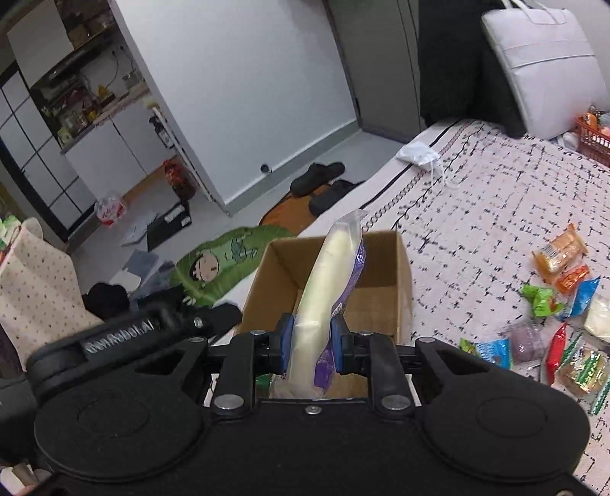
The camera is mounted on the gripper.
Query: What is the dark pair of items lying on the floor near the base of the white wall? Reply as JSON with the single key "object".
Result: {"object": "shoes"}
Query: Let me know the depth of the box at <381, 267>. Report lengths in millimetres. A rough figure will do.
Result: Around 314 mm.
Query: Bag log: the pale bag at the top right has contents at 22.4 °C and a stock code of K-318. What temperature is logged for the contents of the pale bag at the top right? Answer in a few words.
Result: 22.4 °C
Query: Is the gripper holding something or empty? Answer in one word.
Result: Holding
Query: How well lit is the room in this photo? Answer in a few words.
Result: Brightly and evenly lit
